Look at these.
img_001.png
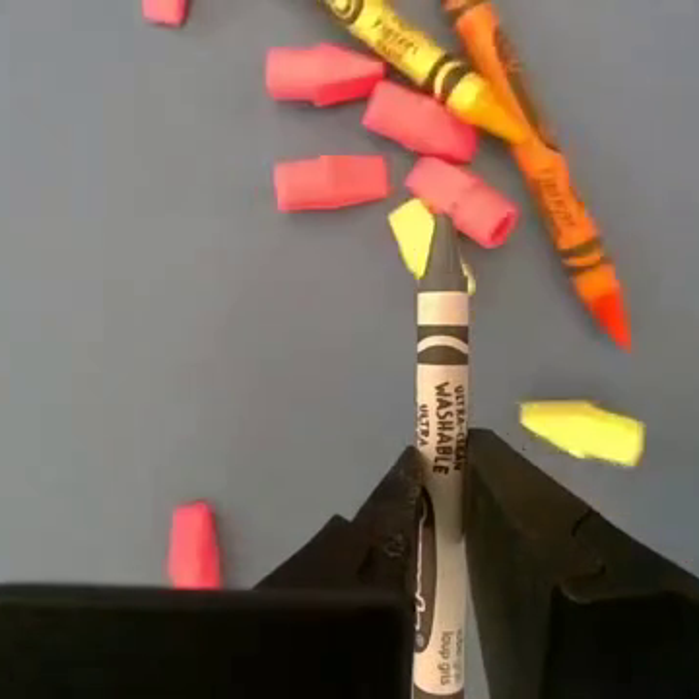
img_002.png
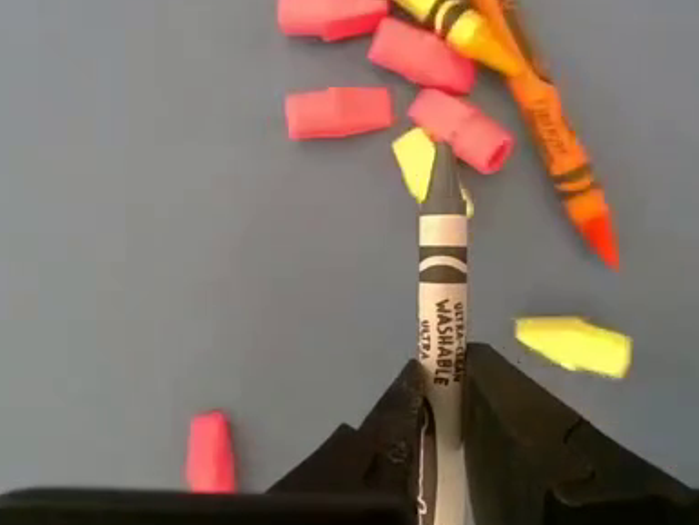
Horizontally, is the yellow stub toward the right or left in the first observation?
right
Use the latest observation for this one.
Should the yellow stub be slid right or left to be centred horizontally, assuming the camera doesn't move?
left
